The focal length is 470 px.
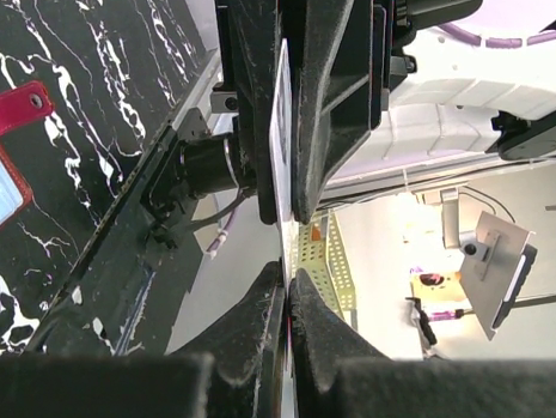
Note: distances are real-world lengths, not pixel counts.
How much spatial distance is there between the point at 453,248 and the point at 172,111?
2.283 ft

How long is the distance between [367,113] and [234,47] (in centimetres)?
6.5

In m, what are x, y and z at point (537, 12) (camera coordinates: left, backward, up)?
(-0.370, -0.654, 0.280)

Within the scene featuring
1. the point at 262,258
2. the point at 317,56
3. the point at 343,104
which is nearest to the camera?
the point at 317,56

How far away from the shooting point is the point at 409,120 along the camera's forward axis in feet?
1.496

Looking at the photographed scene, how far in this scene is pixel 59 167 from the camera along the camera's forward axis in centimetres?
34.3

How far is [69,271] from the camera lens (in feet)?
1.091

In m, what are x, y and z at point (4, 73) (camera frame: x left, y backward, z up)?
(0.179, -0.311, 0.088)

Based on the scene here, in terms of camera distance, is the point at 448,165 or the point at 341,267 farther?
the point at 341,267

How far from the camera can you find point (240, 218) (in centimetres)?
68.6

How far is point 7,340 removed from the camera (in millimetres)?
273

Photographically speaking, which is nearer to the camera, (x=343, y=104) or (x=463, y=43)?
(x=343, y=104)

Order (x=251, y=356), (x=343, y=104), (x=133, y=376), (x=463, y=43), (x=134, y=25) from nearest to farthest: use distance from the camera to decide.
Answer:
(x=133, y=376)
(x=251, y=356)
(x=343, y=104)
(x=463, y=43)
(x=134, y=25)

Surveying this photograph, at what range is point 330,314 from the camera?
0.100 meters

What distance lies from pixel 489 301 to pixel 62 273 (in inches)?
29.73

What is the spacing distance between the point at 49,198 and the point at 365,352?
0.303 metres

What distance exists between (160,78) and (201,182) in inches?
5.08

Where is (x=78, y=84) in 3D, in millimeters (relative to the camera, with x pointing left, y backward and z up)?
(162, -384, 101)

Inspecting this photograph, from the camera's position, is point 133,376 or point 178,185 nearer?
point 133,376

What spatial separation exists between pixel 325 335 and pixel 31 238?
27.5 centimetres

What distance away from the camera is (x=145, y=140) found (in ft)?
1.538

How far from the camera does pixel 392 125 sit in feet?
1.495

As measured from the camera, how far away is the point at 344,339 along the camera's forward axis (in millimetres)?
86
